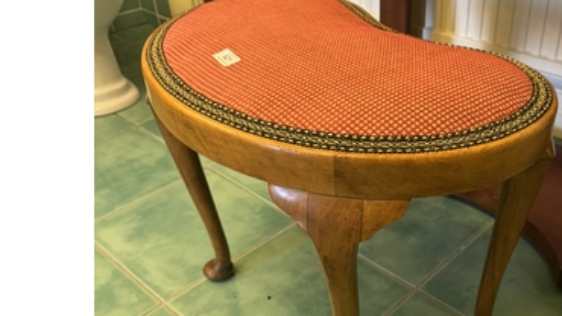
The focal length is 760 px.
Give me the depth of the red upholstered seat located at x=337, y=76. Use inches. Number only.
34.7
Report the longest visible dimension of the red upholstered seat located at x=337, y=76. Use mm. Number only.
471
